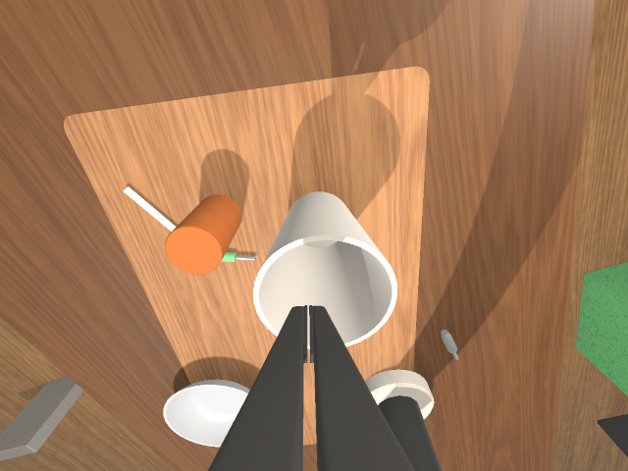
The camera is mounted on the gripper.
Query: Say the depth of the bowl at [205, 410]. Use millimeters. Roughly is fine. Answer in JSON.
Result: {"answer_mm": 353}
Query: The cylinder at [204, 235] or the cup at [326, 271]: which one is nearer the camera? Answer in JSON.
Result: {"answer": "cylinder"}
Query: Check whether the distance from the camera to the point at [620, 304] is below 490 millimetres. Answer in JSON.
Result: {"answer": false}
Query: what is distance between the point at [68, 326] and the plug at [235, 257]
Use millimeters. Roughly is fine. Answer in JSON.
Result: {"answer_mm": 205}
